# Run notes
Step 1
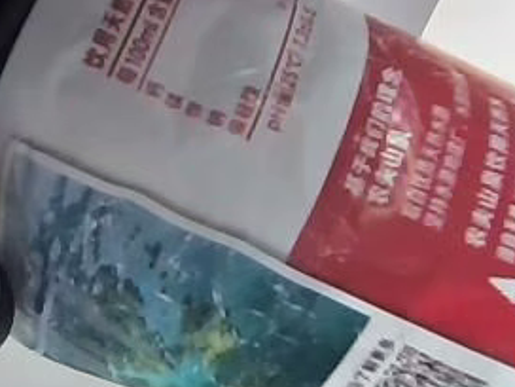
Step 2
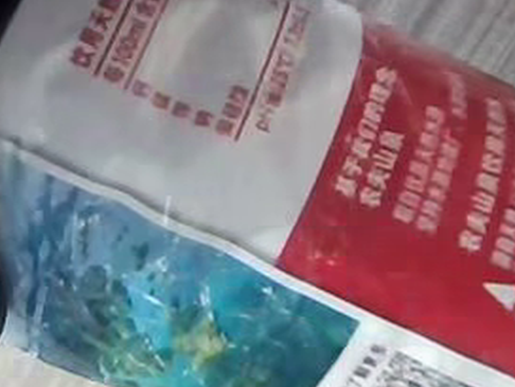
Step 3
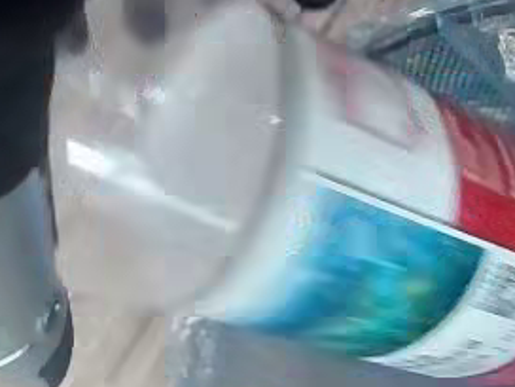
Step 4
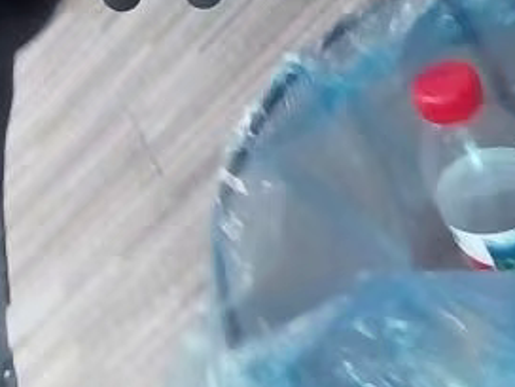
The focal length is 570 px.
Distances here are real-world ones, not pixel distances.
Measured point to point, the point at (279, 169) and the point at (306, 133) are 0.9 inches apart.
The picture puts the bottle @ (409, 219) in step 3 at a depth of 3.8 inches.
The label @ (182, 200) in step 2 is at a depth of 3.0 inches.
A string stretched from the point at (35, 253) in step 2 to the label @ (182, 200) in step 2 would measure 0.9 inches.
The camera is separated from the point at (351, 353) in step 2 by 3.2 inches.
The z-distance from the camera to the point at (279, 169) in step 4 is 11.7 inches.
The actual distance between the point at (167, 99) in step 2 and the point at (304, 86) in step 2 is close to 0.8 inches.
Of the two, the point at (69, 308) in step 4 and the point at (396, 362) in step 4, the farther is the point at (69, 308) in step 4.
